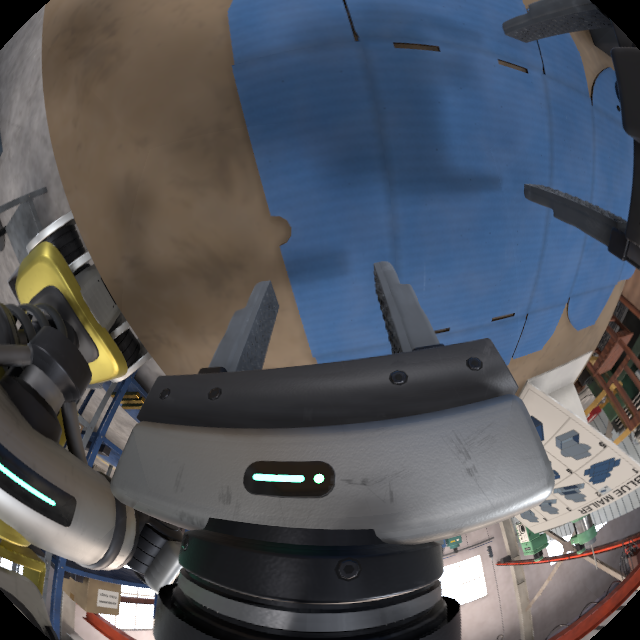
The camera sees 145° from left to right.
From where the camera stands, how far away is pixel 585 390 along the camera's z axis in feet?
6.86

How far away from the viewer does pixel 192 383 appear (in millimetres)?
71

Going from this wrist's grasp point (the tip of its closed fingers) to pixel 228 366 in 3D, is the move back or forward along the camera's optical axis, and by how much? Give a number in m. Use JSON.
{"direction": "back", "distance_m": 0.058}

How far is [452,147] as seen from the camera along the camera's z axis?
12.2 cm

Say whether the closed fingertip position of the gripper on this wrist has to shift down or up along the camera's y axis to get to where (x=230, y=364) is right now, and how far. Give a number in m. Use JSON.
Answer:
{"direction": "down", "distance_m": 0.039}

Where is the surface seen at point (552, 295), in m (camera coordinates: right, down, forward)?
(0.254, -0.027, 0.192)

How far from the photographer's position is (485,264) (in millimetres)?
173

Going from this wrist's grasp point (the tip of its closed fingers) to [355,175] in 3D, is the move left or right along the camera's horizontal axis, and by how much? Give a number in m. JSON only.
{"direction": "right", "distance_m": 0.020}

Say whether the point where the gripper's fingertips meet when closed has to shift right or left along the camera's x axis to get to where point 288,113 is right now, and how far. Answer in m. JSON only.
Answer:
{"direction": "left", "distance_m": 0.021}

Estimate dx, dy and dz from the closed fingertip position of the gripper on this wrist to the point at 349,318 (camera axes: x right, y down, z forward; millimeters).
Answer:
(21, 20, 50)

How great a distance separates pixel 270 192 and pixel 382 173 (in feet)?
0.23

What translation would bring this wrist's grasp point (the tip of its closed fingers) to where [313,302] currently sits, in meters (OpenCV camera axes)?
(-0.007, 0.008, 0.040)

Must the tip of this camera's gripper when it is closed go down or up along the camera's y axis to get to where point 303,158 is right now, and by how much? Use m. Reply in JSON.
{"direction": "up", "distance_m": 0.076}

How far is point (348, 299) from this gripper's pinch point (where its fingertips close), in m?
0.04

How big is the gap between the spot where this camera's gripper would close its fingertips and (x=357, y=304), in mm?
51

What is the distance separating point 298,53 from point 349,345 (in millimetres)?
224

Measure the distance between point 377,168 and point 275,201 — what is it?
6.7 centimetres

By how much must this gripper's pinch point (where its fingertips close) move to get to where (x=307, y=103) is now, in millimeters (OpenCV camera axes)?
(-10, -104, -43)

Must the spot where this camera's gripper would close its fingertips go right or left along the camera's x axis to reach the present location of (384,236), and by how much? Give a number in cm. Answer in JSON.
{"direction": "right", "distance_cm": 4.1}

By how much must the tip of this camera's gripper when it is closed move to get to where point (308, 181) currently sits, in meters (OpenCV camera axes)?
(-0.009, -0.064, -0.013)
